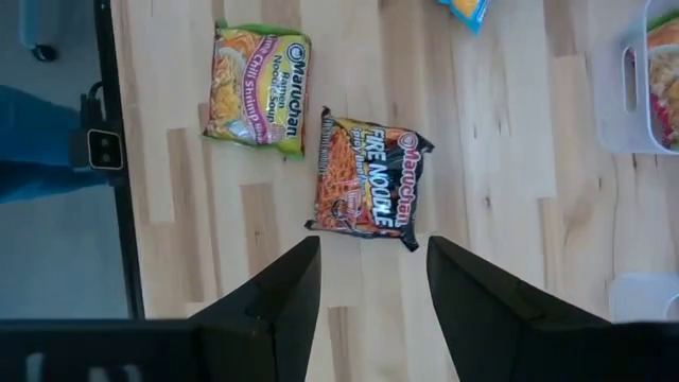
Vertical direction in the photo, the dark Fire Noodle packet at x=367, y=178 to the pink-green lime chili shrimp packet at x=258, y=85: up.
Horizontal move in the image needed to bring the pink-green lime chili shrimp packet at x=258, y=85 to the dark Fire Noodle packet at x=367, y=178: right.
